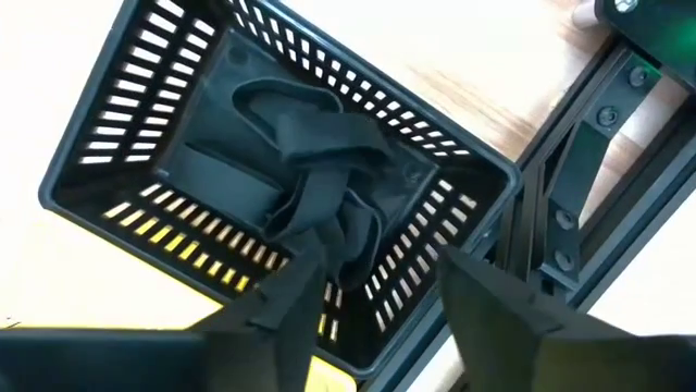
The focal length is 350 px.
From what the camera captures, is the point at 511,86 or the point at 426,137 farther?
the point at 511,86

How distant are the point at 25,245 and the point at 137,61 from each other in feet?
0.468

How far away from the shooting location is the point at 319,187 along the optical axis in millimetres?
164

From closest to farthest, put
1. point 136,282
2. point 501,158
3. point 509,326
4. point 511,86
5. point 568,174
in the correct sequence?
point 509,326 < point 501,158 < point 568,174 < point 511,86 < point 136,282

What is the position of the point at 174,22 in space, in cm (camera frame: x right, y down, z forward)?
(-6.9, -7.0, 13.9)

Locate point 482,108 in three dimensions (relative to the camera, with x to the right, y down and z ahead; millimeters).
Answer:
(70, -47, 184)

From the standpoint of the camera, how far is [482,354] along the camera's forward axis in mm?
78

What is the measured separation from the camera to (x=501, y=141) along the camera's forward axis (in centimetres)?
18.8

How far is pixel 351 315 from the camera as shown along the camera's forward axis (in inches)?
7.11

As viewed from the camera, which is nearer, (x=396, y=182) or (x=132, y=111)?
(x=132, y=111)

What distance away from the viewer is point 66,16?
0.170 meters

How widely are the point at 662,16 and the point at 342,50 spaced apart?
14.1cm

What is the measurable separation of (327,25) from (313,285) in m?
0.137

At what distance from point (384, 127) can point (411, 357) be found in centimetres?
12.7

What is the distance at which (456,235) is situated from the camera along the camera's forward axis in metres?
0.151

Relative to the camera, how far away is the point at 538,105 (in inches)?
7.25

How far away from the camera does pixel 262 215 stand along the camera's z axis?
173 millimetres

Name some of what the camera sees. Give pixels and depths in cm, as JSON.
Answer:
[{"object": "black slotted basket", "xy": [129, 120], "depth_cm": 15.0}]
